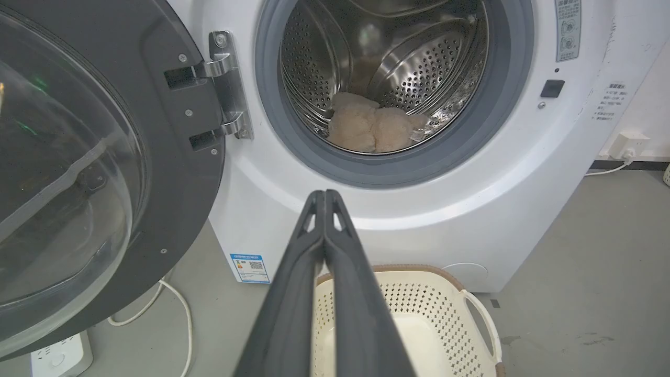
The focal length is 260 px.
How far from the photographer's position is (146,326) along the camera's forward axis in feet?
1.85

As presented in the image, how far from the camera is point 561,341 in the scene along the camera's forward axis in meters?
0.50

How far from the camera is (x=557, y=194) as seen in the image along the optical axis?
14.97 inches

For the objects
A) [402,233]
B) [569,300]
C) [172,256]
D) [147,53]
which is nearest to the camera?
[147,53]

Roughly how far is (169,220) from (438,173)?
392mm

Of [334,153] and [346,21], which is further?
[346,21]

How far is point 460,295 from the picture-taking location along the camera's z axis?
0.45 metres

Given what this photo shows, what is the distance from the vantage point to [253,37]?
30.4 centimetres

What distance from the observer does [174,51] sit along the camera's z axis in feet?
0.82

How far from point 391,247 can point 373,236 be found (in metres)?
0.05

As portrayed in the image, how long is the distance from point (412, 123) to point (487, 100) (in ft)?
0.82

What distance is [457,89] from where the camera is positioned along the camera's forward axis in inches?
25.90

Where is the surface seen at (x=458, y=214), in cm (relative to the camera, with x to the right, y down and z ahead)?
(21.4, 5.4, 42.2)

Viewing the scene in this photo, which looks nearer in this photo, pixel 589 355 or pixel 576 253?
pixel 589 355

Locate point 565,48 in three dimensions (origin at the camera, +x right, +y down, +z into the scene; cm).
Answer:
(27.4, -15.6, 27.9)

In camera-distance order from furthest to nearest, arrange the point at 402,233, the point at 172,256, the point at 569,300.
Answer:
the point at 569,300 → the point at 402,233 → the point at 172,256

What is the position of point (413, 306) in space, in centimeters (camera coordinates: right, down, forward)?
(17.9, 26.4, 54.0)

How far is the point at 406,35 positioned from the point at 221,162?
1.784 ft

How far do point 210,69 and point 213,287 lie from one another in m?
0.54

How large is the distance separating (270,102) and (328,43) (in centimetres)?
38.4

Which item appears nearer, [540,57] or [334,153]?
[540,57]

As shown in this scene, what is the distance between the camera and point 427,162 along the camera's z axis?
400 mm

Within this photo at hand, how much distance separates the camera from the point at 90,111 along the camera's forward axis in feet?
0.76
